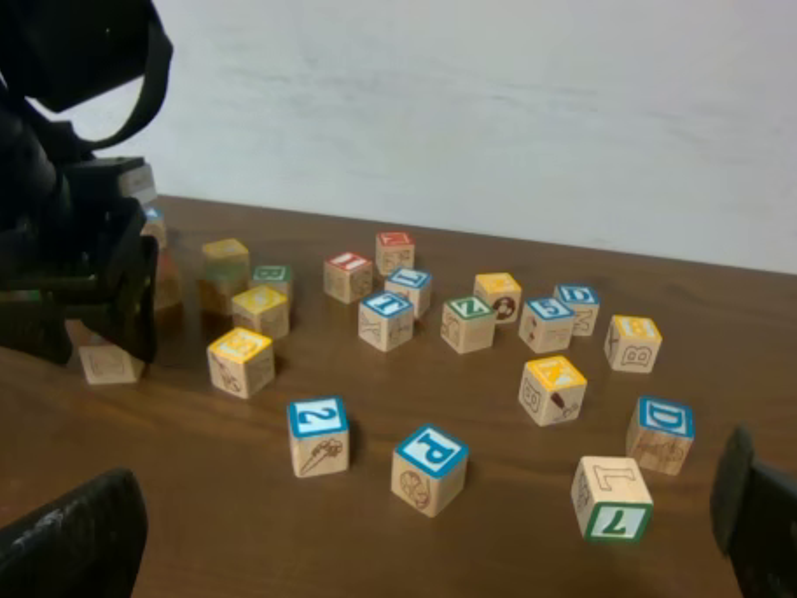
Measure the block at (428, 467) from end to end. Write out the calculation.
True size ≈ 4.2 cm
Edges: (405, 501), (451, 437)
Apparent size = √((451 - 405)² + (501 - 437)²) = 79 px
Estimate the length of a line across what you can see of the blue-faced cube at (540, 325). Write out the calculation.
True size ≈ 3.9 cm
Edges: (519, 325), (572, 325)
Apparent size = 572 - 519 = 53 px
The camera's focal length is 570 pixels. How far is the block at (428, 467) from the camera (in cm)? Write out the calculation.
Depth = focal length × true size / apparent size = 570 × 4.2 / 79 = 30.3 cm
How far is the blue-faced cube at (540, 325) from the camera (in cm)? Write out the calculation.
Depth = focal length × true size / apparent size = 570 × 3.9 / 53 = 41.9 cm
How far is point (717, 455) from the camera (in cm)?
35.3
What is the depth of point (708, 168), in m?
0.552
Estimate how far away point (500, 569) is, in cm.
27.4
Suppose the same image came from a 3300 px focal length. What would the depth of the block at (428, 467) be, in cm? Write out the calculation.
Depth = focal length × true size / apparent size = 3300 × 4.2 / 79 = 175.4 cm
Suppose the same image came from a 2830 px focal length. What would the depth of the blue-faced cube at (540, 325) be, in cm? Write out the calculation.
Depth = focal length × true size / apparent size = 2830 × 3.9 / 53 = 208.2 cm
